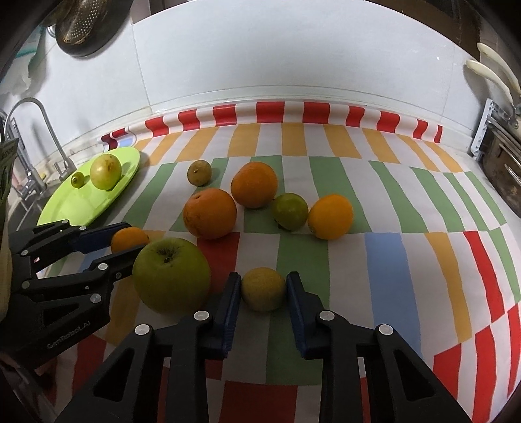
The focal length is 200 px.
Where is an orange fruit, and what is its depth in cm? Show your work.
Pixel: (256, 184)
Endpoints: (244, 206), (265, 164)
Apparent size = sqrt((265 - 244)^2 + (206 - 164)^2) = 47 px
Actual size ≈ 3.9 cm
Distance = focal length * actual size / apparent size = 200 * 3.9 / 47 = 16.6 cm
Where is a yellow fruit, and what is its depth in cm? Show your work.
Pixel: (330, 219)
Endpoints: (322, 198), (339, 237)
Apparent size = sqrt((339 - 322)^2 + (237 - 198)^2) = 43 px
Actual size ≈ 3.1 cm
Distance = focal length * actual size / apparent size = 200 * 3.1 / 43 = 14.4 cm
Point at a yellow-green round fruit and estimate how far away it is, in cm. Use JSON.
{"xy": [263, 288], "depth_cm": 10.9}
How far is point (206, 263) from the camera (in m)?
0.112
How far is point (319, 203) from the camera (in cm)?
14.3
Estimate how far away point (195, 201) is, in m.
0.140
